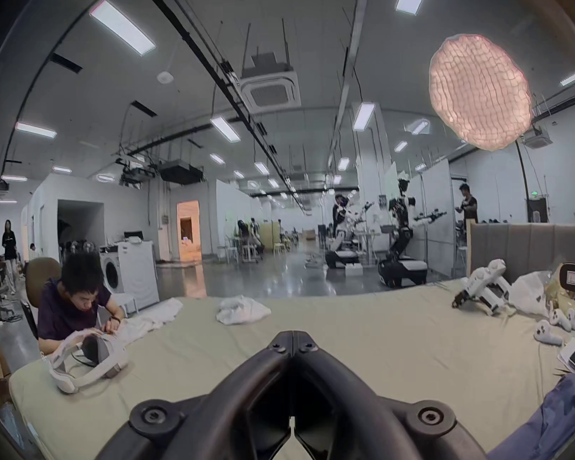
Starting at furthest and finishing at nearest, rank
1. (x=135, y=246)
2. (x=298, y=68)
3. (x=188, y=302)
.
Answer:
(x=298, y=68) > (x=135, y=246) > (x=188, y=302)

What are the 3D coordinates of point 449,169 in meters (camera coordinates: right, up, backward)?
(2.307, 0.925, -2.193)

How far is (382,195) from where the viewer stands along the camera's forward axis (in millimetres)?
5566

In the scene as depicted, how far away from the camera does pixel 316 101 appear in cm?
540.3

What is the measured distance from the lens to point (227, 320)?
2.500 feet

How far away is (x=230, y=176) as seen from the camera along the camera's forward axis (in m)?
8.001

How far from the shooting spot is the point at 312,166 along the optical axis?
320.95 inches

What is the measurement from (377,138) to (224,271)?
6.041 metres

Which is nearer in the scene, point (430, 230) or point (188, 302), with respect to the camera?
point (188, 302)

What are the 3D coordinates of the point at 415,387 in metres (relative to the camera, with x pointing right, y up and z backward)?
(0.290, -0.348, -0.294)

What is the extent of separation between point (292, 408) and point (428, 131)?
8.718 metres

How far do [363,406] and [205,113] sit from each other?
6.544 m

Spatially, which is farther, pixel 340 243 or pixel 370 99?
pixel 370 99

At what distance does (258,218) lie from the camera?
7.663m

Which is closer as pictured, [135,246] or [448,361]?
[448,361]

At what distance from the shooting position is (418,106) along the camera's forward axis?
194.03 inches

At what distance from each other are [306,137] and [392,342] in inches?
303.11

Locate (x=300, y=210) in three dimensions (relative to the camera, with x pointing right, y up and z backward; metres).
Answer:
(0.485, 0.725, -7.547)

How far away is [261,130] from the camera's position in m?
6.802

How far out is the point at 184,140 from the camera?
6.290m

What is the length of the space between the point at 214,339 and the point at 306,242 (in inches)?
256.52

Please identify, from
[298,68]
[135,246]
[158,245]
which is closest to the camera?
[135,246]

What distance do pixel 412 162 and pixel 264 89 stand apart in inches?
259.45
